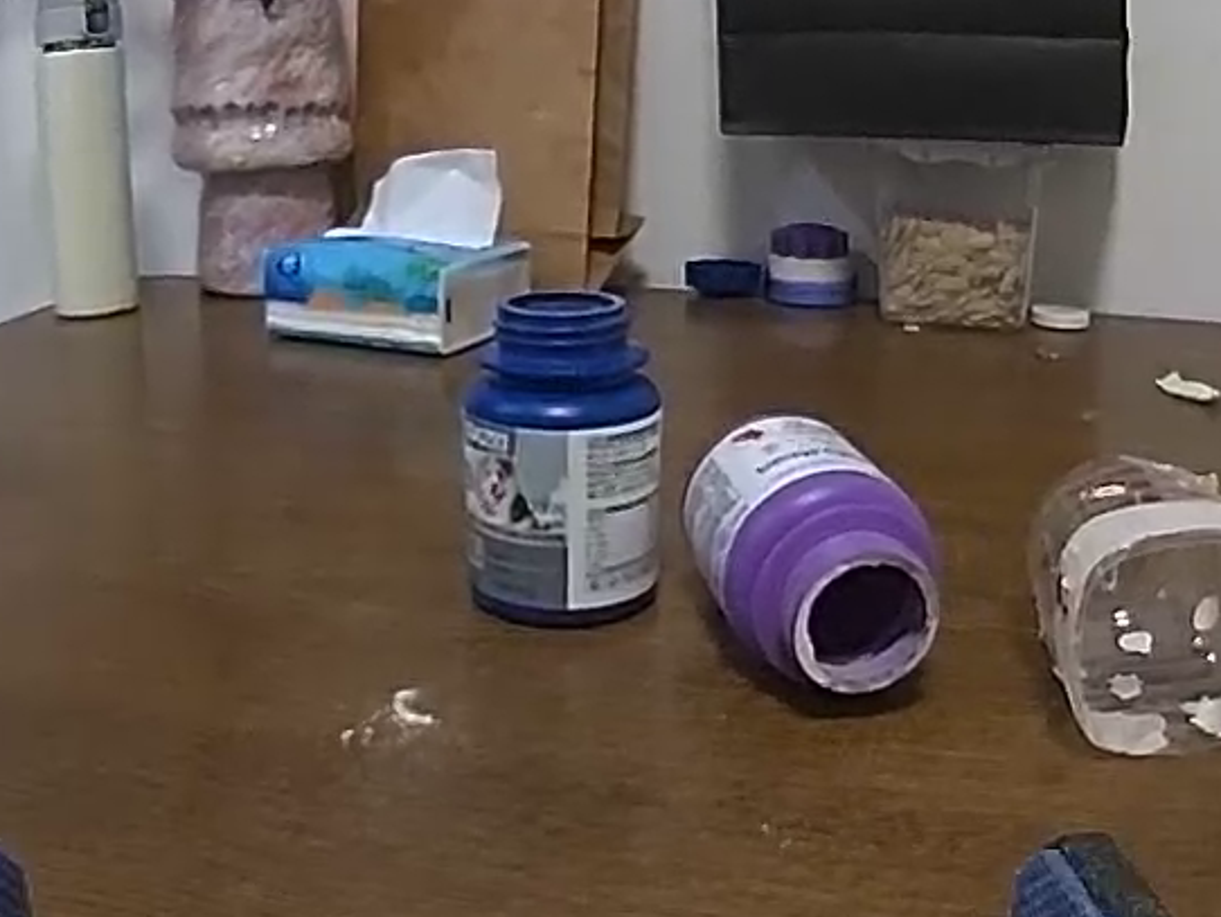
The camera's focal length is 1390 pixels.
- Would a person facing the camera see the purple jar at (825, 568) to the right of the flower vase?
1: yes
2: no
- 2
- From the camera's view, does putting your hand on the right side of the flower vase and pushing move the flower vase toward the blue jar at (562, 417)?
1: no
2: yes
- 1
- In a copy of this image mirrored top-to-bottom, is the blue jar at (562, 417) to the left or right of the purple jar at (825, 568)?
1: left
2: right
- 1
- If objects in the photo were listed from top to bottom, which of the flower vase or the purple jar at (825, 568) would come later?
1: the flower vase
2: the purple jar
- 2
